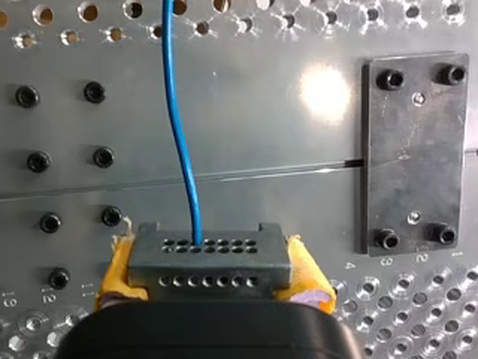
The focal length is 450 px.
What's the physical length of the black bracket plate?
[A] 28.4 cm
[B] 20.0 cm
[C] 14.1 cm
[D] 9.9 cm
D
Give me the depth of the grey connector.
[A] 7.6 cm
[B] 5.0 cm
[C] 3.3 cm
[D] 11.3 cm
D
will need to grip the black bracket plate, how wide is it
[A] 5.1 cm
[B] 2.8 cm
A
